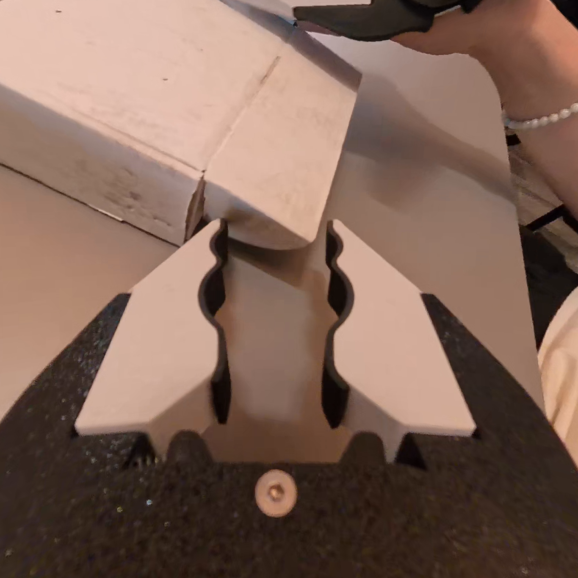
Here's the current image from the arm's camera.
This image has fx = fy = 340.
What distance separates point (354, 157) from point (36, 330) (meters)? Tell me briefly.
It's about 0.225 m.

What distance separates point (164, 455) from point (170, 298) (meters)? Tell me briefly.
It's about 0.039 m.

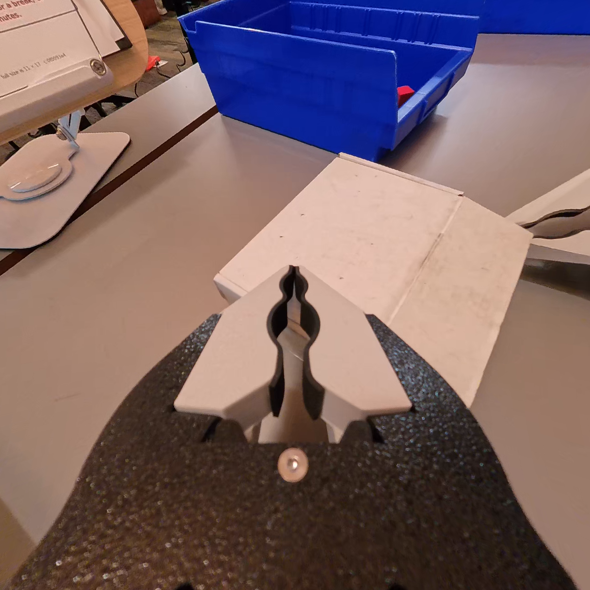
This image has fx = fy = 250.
What distance separates point (519, 117) from point (372, 211) (meters)? Tell me briefly.
It's about 0.317 m.

What distance separates point (496, 556) from point (223, 153) (meters)? Tell me briefly.
It's about 0.389 m.

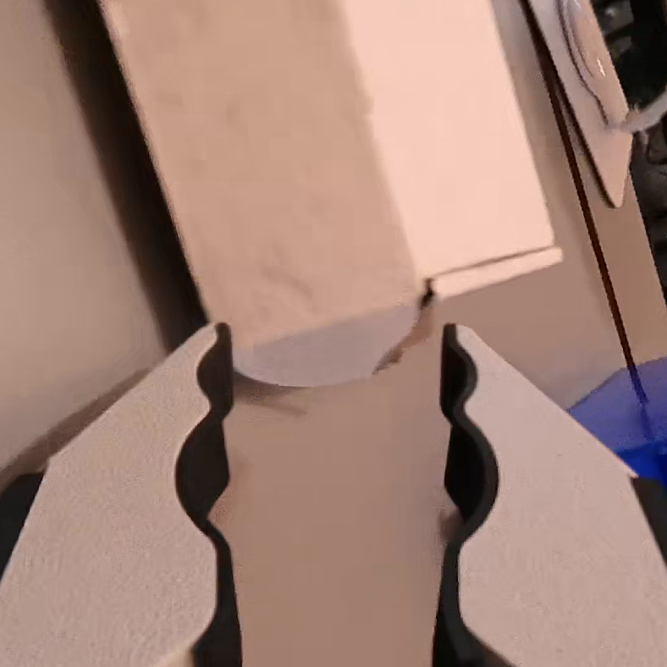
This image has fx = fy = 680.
What distance separates point (261, 352) from point (28, 243) (meters)? Tell me briefly.
It's about 0.056 m.

What distance separates point (333, 595) from point (57, 435) (meters)? Tell me briefly.
It's about 0.095 m.

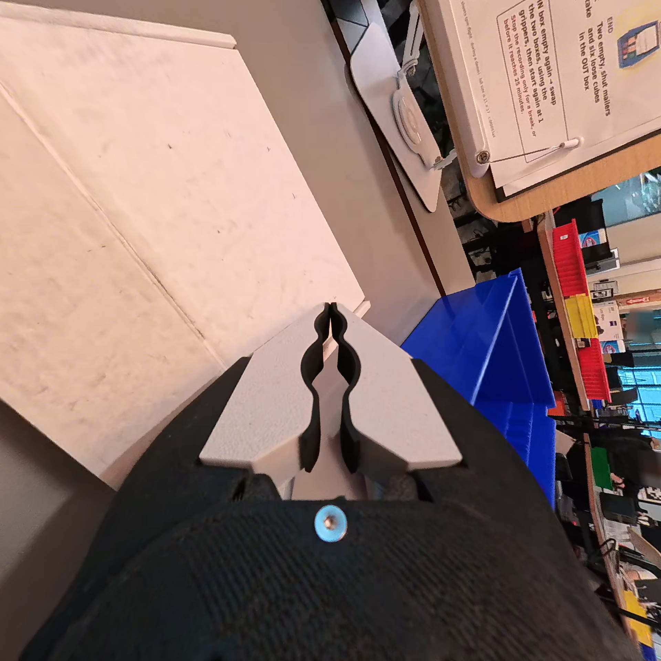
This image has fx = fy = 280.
What distance separates point (312, 106) from point (224, 530) (meters)? Tell me briefly.
It's about 0.322 m.

What distance separates point (131, 352) from point (145, 70) (meters)? Tell me briefly.
It's about 0.105 m.

